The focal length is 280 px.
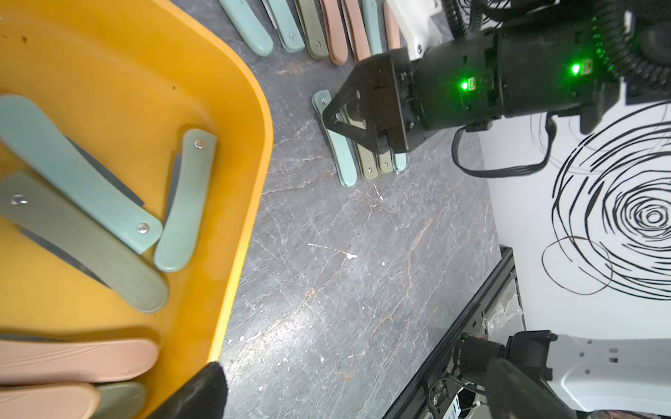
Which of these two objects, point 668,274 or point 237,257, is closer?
point 237,257

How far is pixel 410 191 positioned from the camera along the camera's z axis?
387 mm

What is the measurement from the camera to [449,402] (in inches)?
15.34

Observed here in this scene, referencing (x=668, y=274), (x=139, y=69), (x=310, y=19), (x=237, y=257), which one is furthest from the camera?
(x=668, y=274)

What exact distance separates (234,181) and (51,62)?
0.115 m

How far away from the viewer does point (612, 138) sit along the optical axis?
443 mm

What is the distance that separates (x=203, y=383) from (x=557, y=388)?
1.324ft

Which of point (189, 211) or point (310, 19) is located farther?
point (310, 19)

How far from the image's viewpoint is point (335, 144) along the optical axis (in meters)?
0.296

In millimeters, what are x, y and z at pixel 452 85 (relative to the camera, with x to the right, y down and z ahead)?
(82, -80, 188)

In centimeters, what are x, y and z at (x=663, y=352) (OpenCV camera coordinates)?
(33.7, 13.8, 25.5)

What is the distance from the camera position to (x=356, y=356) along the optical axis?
303 millimetres

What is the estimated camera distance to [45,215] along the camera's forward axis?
0.162 meters

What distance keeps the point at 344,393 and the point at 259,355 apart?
11.3 cm

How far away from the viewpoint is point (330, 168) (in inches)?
11.74

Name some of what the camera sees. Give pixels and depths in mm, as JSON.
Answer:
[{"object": "fruit knife", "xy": [72, 167], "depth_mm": 168}, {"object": "storage box", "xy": [257, 146], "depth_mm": 187}]

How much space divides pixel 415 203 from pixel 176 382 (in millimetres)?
324

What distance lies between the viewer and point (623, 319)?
19.72 inches
